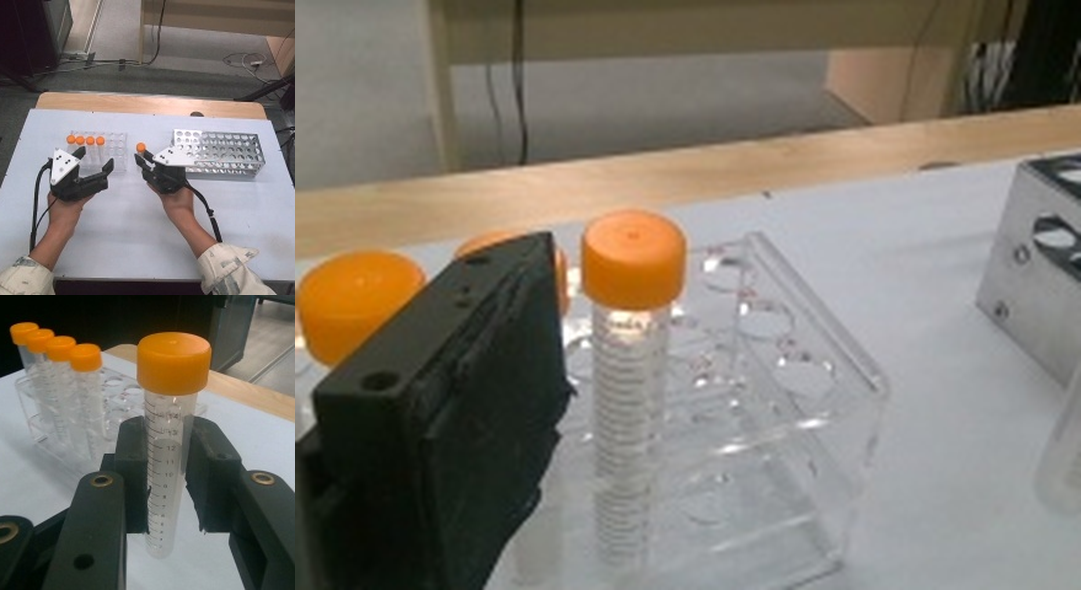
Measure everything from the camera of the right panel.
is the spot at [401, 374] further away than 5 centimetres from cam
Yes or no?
Yes

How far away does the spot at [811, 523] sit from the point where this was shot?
~23.9 centimetres

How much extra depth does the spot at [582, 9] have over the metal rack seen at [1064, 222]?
~117.2 centimetres

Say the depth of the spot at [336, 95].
~217.2 centimetres

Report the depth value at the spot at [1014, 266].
~32.2 centimetres

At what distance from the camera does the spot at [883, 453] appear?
~27.6 centimetres

